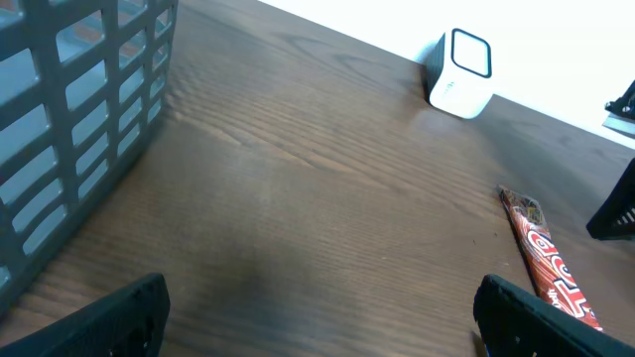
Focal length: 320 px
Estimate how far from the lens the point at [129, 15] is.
156 mm.

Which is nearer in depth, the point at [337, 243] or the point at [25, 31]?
The point at [25, 31].

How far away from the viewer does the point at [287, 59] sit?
439 mm.

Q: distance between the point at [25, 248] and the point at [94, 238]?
59 mm.

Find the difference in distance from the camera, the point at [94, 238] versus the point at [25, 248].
58 mm.

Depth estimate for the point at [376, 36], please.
566 mm.

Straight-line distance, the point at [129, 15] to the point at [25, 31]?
69 mm.

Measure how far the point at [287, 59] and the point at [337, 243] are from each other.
280 mm.

